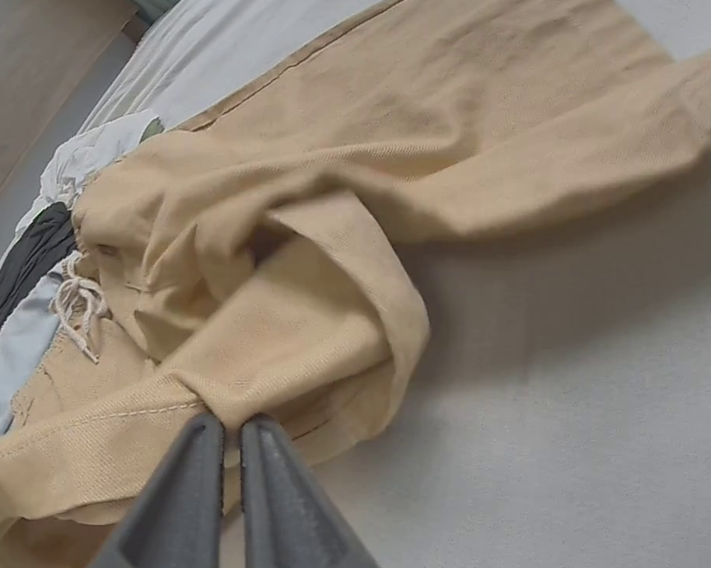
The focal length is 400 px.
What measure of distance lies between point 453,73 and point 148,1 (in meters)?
1.370

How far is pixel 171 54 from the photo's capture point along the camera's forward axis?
628mm

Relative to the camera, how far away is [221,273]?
140mm

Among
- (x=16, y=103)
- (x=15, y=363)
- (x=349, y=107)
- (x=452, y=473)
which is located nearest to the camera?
(x=452, y=473)

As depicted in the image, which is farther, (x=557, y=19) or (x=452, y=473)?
(x=557, y=19)

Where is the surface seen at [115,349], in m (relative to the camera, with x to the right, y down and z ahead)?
(-0.174, 0.055, 0.267)

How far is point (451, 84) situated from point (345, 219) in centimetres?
10.8

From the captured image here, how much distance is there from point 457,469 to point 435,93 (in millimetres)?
155

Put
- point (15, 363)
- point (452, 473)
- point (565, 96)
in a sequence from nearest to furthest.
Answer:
point (452, 473)
point (565, 96)
point (15, 363)

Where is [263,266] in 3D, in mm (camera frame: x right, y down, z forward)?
(-30, -5, 131)

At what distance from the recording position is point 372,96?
20.5cm

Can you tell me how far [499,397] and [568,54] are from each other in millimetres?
138

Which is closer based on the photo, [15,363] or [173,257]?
[173,257]

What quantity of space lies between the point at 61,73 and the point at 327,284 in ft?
4.021

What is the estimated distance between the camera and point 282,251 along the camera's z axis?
128mm

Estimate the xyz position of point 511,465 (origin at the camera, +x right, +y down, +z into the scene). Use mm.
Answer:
(46, 52, 115)

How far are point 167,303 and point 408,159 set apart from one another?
0.121 m

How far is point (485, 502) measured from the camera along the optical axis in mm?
114

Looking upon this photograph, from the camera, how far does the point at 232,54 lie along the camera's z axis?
41.5 cm

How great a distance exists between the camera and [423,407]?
136 millimetres

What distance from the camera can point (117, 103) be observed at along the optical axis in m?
0.648

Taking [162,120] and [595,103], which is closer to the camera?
[595,103]

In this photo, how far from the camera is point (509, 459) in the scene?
11.6cm
